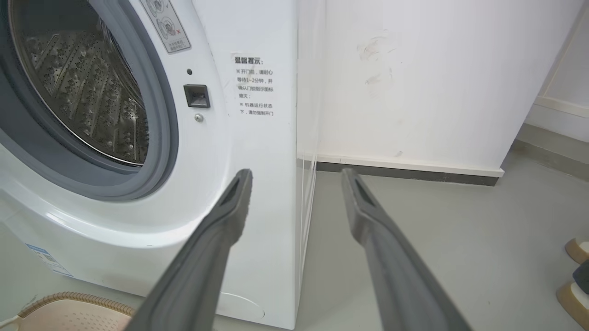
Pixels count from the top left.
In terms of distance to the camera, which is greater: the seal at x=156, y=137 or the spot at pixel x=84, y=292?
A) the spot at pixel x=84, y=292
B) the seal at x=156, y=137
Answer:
A) the spot at pixel x=84, y=292
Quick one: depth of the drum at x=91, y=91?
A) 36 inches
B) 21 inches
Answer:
B) 21 inches
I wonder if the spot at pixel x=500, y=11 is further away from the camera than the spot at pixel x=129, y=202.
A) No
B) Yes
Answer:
B) Yes
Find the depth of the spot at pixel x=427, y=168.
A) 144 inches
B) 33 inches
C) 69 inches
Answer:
B) 33 inches
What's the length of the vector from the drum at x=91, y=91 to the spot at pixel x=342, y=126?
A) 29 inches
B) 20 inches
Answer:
A) 29 inches
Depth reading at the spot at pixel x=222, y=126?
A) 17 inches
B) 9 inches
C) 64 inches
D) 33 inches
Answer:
B) 9 inches
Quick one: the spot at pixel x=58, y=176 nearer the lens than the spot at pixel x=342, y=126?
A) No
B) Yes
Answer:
B) Yes
